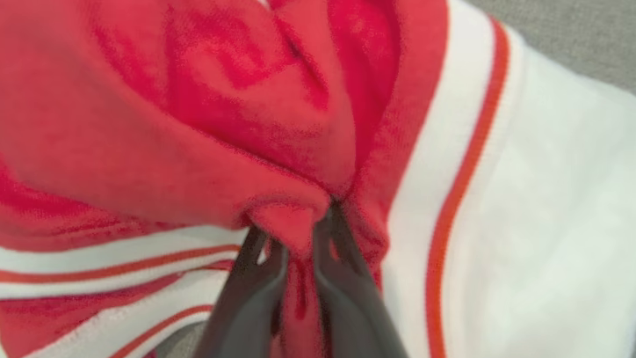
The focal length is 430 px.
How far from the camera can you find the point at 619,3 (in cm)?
20.2

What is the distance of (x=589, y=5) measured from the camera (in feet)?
0.659

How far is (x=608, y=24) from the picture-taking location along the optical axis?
19.8 cm

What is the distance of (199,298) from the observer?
0.131 meters
